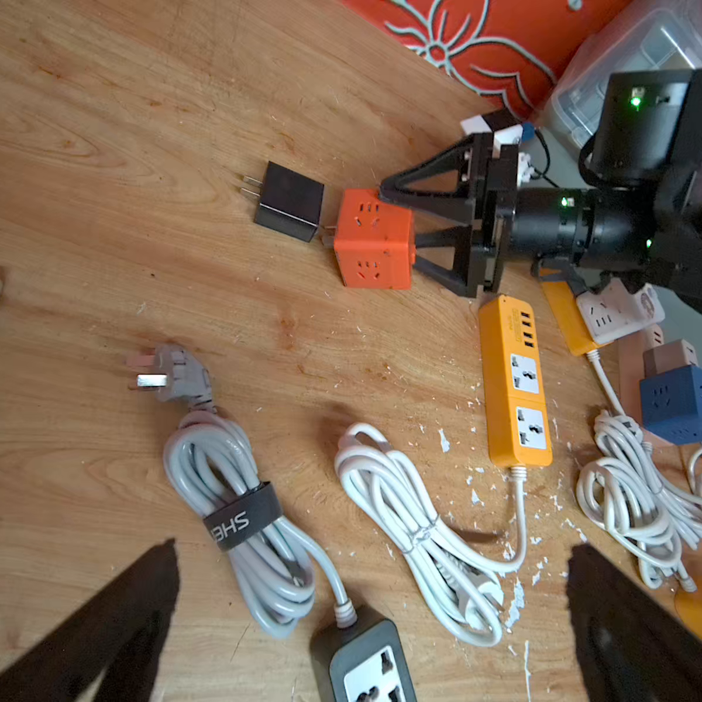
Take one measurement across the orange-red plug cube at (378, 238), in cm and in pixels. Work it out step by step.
Physical span ~ 6.4 cm
Edges: (335, 237), (413, 240)
Span in the image = sqrt((413 - 335)**2 + (240 - 237)**2) = 78 px
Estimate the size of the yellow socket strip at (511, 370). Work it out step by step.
Physical span ~ 15.4 cm
Edges: (503, 295), (521, 464)
Span in the image = sqrt((521 - 503)**2 + (464 - 295)**2) = 170 px
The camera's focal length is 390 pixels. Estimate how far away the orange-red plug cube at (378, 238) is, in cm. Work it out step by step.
Distance from the camera = focal length * physical span / span in the image = 390 * 6.4 / 78 = 32.0 cm
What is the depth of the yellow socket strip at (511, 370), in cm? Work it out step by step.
Distance from the camera = focal length * physical span / span in the image = 390 * 15.4 / 170 = 35.3 cm
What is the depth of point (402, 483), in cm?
26.7
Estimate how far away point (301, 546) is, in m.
0.24
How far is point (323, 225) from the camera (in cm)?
36.1
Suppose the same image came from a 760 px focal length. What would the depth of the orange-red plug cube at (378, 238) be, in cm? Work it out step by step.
Distance from the camera = focal length * physical span / span in the image = 760 * 6.4 / 78 = 62.4 cm
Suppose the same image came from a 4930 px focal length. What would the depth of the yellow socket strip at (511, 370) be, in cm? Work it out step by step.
Distance from the camera = focal length * physical span / span in the image = 4930 * 15.4 / 170 = 446.6 cm
